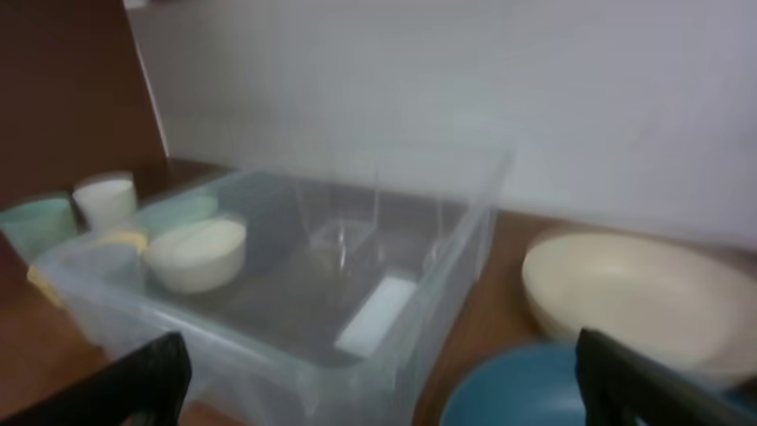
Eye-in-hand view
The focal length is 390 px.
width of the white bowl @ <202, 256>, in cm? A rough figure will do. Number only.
9

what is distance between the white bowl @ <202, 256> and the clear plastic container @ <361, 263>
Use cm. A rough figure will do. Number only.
18

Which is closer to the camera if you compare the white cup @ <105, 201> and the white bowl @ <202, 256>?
white bowl

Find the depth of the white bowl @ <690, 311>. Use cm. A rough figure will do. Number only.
36

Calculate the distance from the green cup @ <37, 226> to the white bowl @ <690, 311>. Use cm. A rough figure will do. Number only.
74

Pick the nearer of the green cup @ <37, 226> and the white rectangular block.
white rectangular block

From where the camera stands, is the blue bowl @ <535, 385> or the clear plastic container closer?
blue bowl

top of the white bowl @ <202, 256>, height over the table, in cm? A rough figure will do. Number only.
9

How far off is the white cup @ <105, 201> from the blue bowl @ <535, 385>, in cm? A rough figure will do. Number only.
58

